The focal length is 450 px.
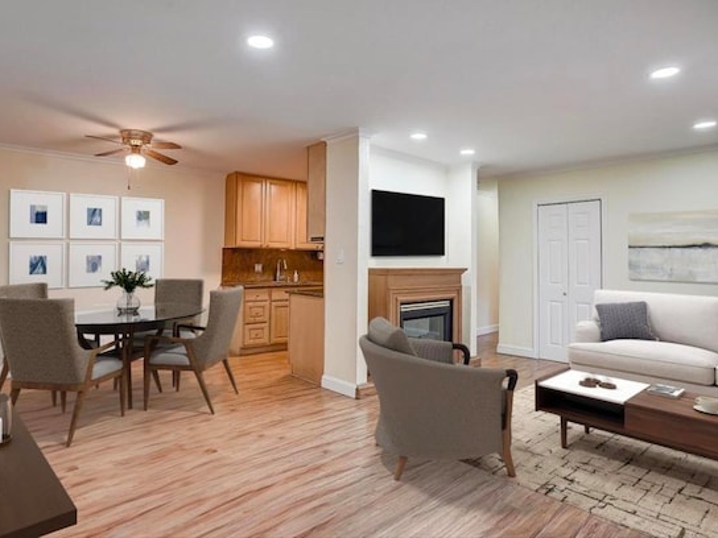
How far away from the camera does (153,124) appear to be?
12.8 ft

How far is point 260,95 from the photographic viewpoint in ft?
10.5

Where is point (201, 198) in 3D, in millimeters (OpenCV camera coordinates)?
(-2089, -937, 5939)

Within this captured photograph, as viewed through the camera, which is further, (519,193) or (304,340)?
(519,193)

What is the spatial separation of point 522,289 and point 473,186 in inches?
65.6

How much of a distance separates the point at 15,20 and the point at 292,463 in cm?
280

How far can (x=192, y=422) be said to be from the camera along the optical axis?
343 centimetres

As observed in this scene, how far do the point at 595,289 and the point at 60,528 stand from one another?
564 cm

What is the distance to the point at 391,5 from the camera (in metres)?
2.07

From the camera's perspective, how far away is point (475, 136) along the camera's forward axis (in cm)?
426

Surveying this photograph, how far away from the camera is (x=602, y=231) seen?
5.33m

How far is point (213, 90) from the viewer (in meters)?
3.12

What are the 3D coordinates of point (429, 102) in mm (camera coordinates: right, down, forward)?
(525, -1241, 3344)

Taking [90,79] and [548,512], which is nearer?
[548,512]

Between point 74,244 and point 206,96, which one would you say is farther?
point 74,244

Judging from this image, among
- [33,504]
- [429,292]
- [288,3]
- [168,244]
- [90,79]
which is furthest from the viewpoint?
[168,244]

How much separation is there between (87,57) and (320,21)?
4.70 ft

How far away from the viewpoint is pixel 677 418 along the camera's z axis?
2486 mm

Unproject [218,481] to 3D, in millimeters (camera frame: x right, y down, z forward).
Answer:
(-793, 1203, 2531)

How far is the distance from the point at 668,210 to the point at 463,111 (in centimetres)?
290

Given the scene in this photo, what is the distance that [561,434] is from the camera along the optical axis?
9.98 feet

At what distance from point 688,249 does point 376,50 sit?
13.6 feet

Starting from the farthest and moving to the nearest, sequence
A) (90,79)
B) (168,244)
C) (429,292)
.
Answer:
(168,244)
(429,292)
(90,79)
